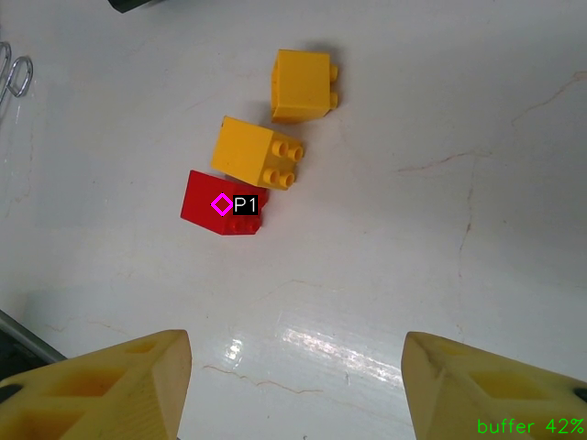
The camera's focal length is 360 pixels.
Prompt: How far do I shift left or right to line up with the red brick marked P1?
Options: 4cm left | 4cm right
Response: 4cm left

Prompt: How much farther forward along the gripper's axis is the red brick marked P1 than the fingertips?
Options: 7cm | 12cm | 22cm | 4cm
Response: 12cm

